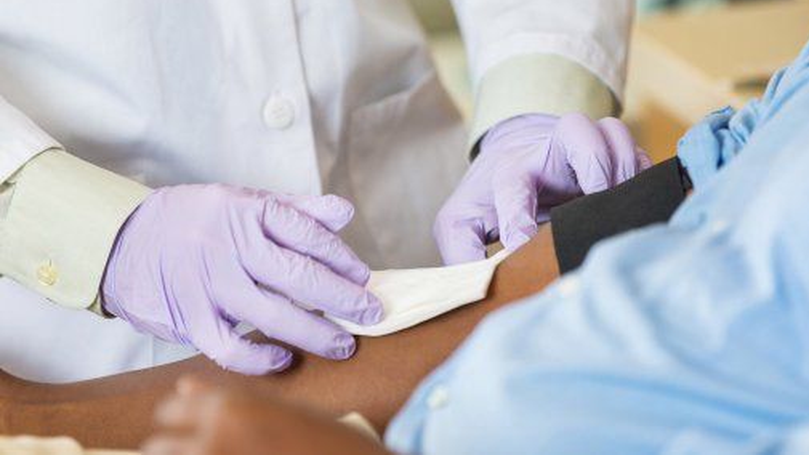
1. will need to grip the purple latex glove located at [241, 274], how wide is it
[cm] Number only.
11.0
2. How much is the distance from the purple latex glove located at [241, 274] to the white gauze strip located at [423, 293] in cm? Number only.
11.4
